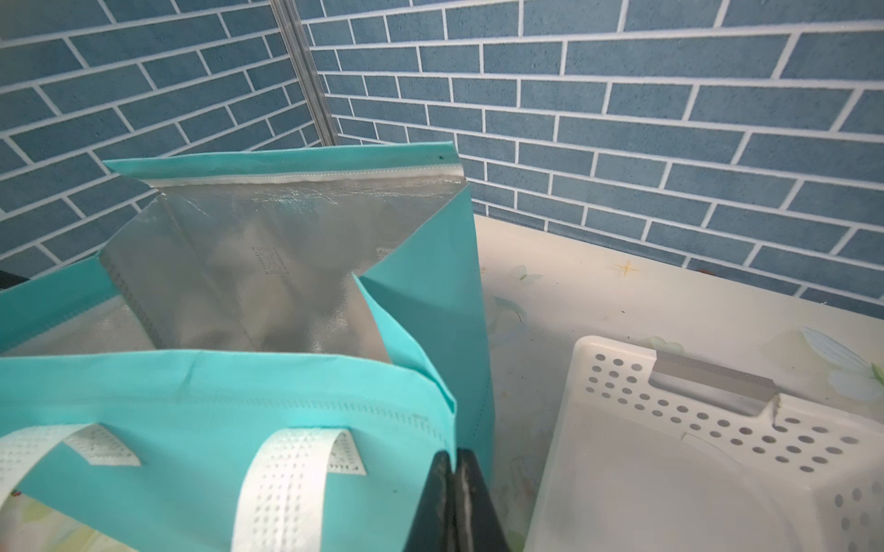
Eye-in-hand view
required lateral move for the white basket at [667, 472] = right
the white basket forward offset from the gripper tips along the approach axis = 11.8 cm
